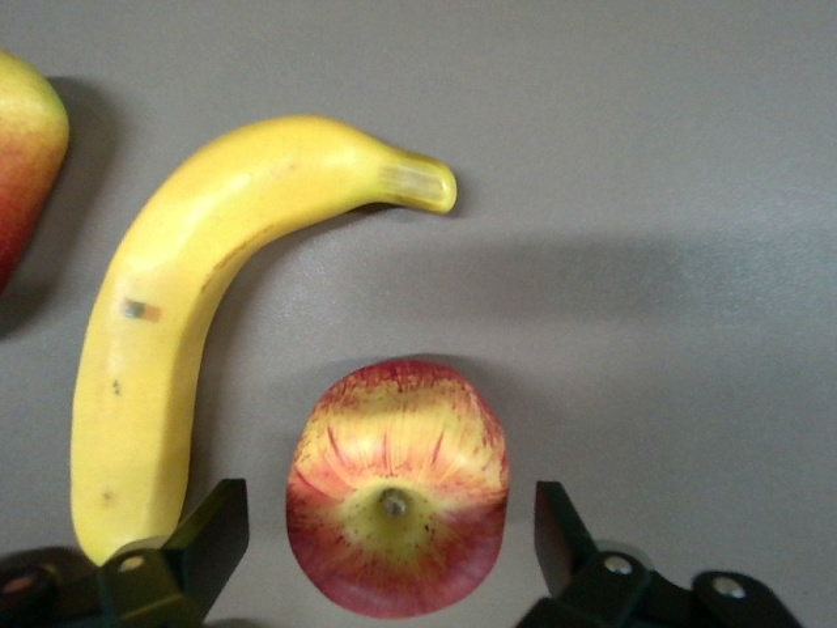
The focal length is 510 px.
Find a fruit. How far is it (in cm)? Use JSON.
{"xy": [399, 476], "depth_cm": 13.4}
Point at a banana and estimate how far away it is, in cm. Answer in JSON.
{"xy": [277, 175], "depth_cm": 16.1}
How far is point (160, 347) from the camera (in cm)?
16.5
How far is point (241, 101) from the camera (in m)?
0.193
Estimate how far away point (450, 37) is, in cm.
18.7
